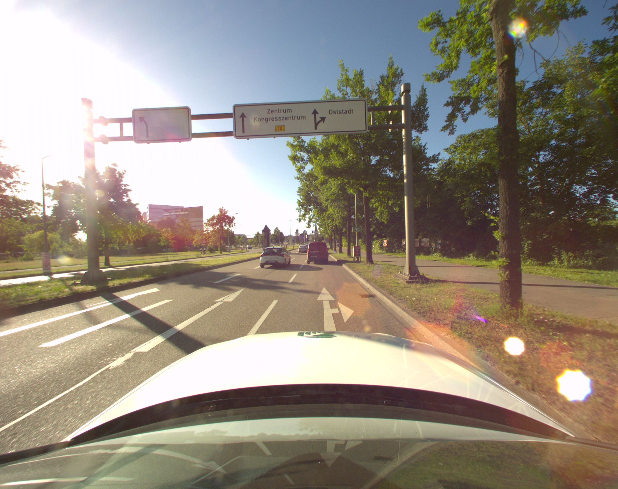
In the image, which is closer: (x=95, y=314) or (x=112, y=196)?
(x=95, y=314)

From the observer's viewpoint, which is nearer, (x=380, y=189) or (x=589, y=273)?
(x=589, y=273)

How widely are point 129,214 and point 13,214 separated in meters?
8.54

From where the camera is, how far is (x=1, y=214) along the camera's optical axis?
53.0 feet

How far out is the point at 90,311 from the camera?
18.6 ft

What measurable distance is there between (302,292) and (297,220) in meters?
30.0

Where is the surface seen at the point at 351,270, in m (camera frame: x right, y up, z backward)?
(2.05, -1.46, -12.45)

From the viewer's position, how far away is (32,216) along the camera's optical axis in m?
17.4

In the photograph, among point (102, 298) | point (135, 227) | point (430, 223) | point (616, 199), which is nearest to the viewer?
point (102, 298)

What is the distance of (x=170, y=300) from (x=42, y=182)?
23.5 metres

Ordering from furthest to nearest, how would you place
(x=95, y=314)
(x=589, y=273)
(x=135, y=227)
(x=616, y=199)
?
(x=135, y=227) > (x=616, y=199) > (x=589, y=273) > (x=95, y=314)

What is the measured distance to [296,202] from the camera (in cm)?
3493

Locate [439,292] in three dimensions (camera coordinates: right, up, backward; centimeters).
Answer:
(335, -131, -616)

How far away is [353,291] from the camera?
7.43m

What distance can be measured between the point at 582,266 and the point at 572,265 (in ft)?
1.43

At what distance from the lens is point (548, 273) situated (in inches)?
318

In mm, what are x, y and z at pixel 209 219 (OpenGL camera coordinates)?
(-23092, 5240, -51426)

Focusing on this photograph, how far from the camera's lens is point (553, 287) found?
20.0ft

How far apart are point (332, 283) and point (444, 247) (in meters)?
15.8

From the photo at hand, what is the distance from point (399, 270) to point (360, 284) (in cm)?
349

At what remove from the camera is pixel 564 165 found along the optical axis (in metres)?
10.1

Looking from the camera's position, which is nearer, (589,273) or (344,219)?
(589,273)

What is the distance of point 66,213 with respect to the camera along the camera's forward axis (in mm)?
21366
